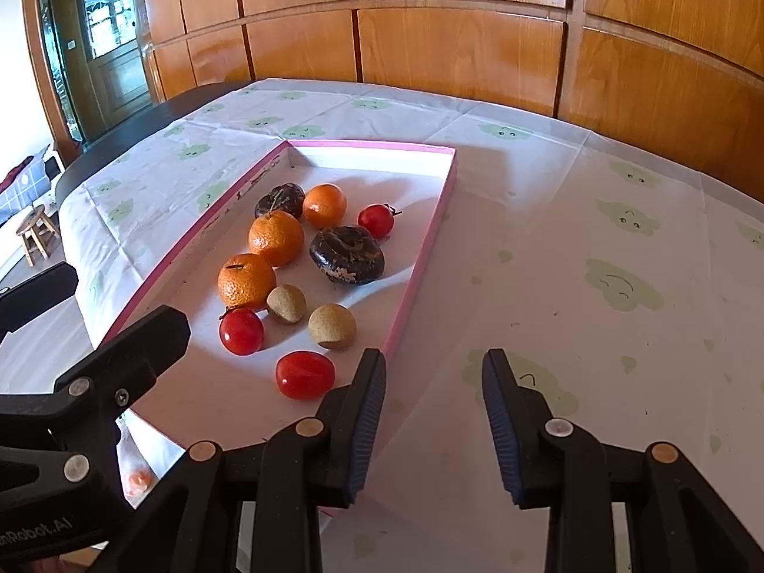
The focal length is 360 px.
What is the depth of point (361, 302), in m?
0.226
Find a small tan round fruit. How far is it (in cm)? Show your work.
Position in the image: (331, 325)
Endpoints: (332, 304), (332, 349)
Span in pixels = 349 - 304 = 45 px
Actual span ≈ 2.5 cm
Distance = focal length * actual span / span in pixels = 360 * 2.5 / 45 = 20.0 cm
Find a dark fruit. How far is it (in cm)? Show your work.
Position in the image: (347, 253)
Endpoints: (310, 254), (383, 254)
Span in pixels = 383 - 310 = 73 px
Actual span ≈ 4.6 cm
Distance = focal length * actual span / span in pixels = 360 * 4.6 / 73 = 22.7 cm
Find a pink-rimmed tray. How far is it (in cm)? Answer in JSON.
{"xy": [220, 397], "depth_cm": 17.2}
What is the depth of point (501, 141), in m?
0.402
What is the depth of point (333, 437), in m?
0.075
